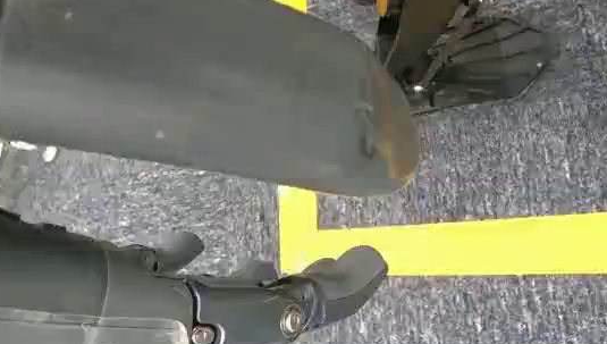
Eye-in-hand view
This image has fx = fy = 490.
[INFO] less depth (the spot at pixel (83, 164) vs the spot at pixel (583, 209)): spot at pixel (583, 209)
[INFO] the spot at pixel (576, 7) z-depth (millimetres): 556
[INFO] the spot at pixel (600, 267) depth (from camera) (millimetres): 520
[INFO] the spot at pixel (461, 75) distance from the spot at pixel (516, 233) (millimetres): 188
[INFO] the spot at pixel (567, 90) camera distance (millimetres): 550
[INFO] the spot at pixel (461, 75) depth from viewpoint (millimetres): 592
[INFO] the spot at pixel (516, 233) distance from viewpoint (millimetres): 560
